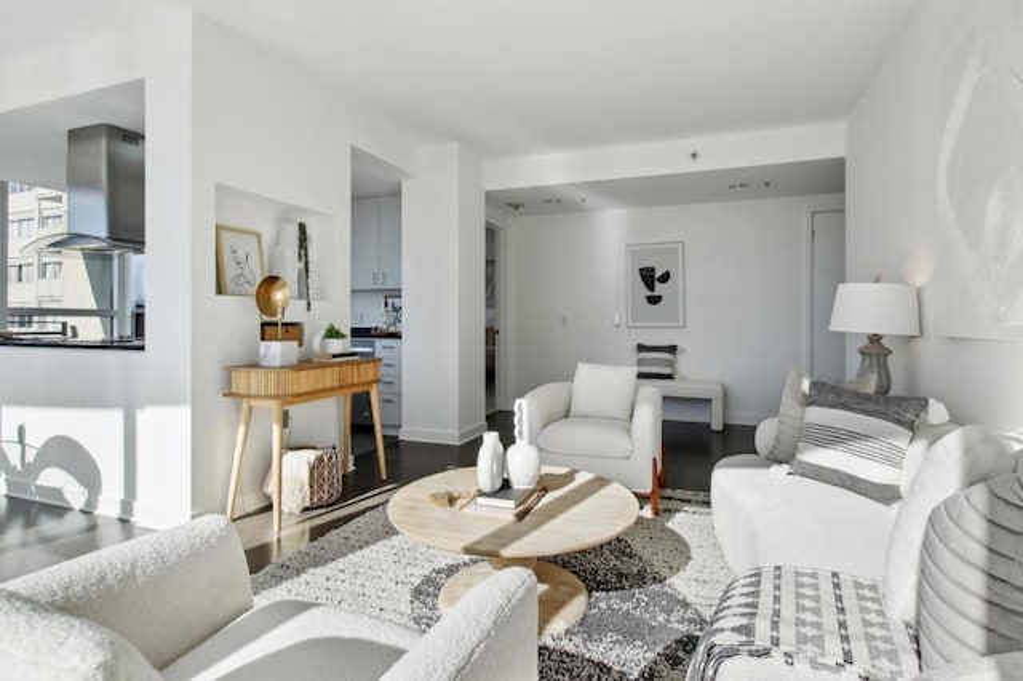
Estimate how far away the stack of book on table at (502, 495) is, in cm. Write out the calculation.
Endpoints: (478, 493), (529, 499)
Actual size ≈ 18.9 cm
Size in the image = √((529 − 478)² + (499 − 493)²) = 51 px
Focal length ≈ 570 px
Depth = focal length × actual size / size in the image = 570 × 18.9 / 51 = 211.2 cm
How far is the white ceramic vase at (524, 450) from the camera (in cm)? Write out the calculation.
Endpoints: (523, 399), (522, 489)
Actual size ≈ 35.1 cm
Size in the image = √((523 − 522)² + (489 − 399)²) = 90 px
Depth = focal length × actual size / size in the image = 570 × 35.1 / 90 = 222.3 cm
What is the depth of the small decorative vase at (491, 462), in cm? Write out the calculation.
Endpoints: (490, 430), (490, 493)
Actual size ≈ 23.9 cm
Size in the image = 493 − 430 = 63 px
Depth = focal length × actual size / size in the image = 570 × 23.9 / 63 = 216.2 cm
